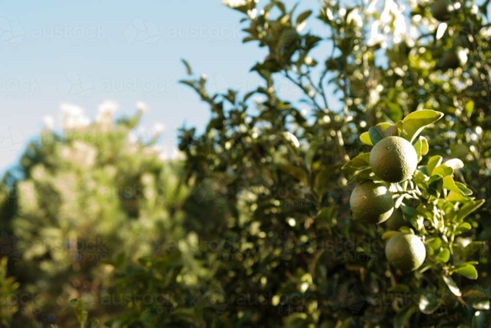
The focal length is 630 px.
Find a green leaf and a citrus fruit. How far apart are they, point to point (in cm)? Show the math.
Green leaf: at (419, 122), depth ~ 86.3 cm
Citrus fruit: at (393, 159), depth ~ 80.3 cm
Offset in the image plane ~ 7.1 cm
Depth offset = 86.3 - 80.3 = 6.0 cm
Straight-line distance = sqrt(offset in the image plane**2 + depth offset**2) = sqrt(7.1**2 + 6.0**2) = 9.3 cm
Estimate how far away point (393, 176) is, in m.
0.817
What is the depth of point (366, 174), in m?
0.889
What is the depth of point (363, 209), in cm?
86.5
